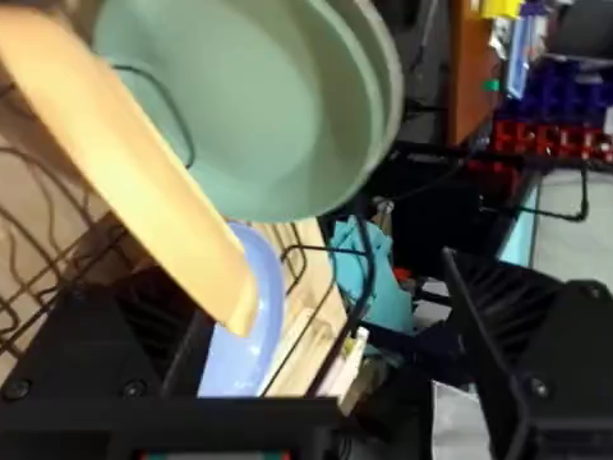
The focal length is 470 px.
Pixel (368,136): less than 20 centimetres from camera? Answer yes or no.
No

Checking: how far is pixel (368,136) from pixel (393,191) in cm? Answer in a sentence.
That's roughly 205 centimetres.

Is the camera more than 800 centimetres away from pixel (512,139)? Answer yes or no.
No

